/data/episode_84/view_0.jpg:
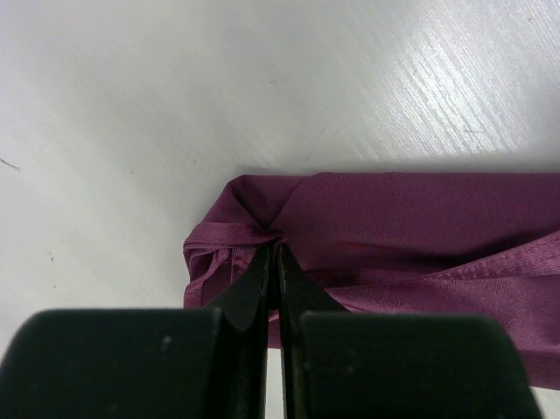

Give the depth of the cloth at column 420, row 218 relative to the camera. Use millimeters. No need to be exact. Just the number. 134
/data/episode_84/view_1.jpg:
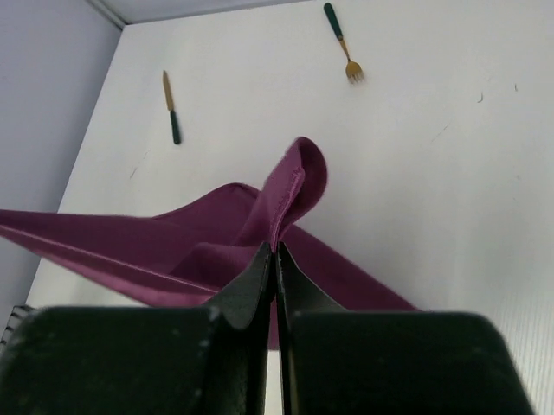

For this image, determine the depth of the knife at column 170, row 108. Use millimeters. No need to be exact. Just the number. 658
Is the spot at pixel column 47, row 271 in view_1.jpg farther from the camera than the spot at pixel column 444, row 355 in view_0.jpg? Yes
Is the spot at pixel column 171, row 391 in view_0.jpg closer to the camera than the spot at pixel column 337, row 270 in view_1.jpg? Yes
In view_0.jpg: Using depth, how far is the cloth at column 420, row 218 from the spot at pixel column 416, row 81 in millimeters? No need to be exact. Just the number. 52
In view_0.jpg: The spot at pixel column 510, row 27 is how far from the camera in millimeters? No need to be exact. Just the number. 103
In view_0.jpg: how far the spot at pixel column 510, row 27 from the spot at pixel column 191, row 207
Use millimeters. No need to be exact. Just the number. 137
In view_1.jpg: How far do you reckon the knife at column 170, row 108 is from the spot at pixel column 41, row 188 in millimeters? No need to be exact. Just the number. 373
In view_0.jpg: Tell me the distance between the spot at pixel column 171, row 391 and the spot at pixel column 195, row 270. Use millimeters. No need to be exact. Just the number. 143
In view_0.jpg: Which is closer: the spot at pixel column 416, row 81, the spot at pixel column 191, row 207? spot at pixel column 416, row 81
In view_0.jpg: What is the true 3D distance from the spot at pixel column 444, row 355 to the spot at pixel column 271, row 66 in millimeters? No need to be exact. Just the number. 115
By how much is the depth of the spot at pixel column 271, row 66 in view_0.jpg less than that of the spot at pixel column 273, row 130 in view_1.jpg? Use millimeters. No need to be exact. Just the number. 435
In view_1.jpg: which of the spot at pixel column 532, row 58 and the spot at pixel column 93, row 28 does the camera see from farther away spot at pixel column 93, row 28
